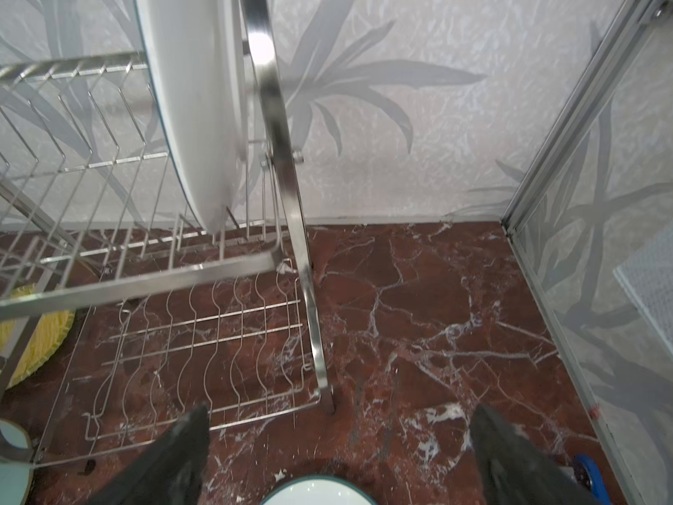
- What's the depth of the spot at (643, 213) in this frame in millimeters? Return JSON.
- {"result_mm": 363}
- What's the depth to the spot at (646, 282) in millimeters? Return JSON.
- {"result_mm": 253}
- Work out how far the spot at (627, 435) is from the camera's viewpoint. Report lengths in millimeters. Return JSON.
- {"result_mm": 376}
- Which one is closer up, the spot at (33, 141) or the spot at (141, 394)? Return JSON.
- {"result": "spot at (141, 394)"}
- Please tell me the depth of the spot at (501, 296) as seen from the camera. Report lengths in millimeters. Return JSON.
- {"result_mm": 480}
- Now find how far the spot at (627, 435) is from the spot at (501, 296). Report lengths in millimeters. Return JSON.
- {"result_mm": 218}
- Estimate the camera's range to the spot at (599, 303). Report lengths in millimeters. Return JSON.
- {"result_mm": 423}
